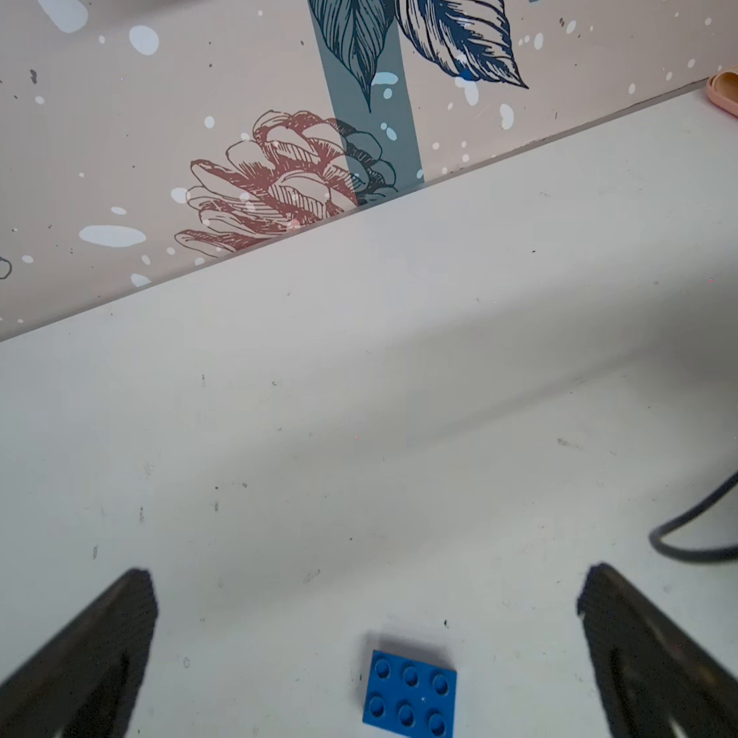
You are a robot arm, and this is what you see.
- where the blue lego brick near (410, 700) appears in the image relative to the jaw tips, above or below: Below
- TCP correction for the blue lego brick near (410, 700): Right by 0.026 m and down by 0.185 m
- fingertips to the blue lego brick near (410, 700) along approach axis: 0.067 m
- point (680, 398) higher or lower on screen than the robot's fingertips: Higher
